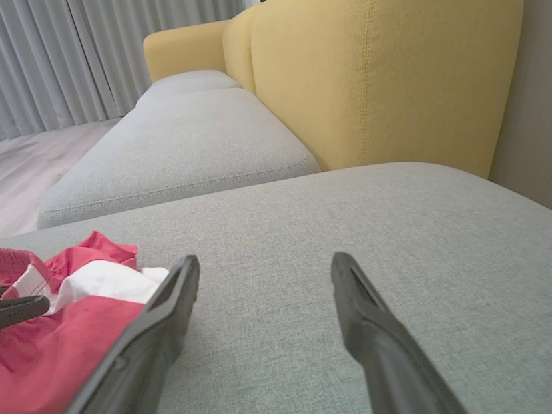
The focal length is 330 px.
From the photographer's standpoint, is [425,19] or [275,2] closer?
[425,19]

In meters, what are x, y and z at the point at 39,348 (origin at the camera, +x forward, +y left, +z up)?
(0.163, 0.128, -0.076)

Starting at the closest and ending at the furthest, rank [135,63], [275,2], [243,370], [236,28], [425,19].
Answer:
[243,370] < [425,19] < [275,2] < [236,28] < [135,63]

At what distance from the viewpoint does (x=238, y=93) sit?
4.476 feet

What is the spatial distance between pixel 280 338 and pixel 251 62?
1571 mm

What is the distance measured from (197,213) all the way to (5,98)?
3898 millimetres

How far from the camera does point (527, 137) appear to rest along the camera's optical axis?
606 mm

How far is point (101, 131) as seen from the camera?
9.494 ft

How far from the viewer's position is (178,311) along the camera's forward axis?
84mm

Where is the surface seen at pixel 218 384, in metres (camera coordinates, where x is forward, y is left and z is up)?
(0.180, 0.033, -0.102)

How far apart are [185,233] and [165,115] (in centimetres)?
81.1

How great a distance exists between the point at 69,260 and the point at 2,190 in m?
2.09

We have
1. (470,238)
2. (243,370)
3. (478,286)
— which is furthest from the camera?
(470,238)

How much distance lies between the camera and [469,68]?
0.57m

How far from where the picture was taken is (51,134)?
3.09 m

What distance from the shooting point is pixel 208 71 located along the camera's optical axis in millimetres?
2557

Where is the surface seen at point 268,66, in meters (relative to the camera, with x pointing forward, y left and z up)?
(1.195, 0.028, 0.488)

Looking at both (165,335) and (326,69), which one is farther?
(326,69)

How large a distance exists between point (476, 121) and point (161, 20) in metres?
3.38

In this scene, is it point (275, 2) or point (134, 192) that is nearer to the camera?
point (134, 192)

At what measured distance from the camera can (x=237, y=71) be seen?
196.1 cm

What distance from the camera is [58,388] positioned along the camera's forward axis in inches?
5.80
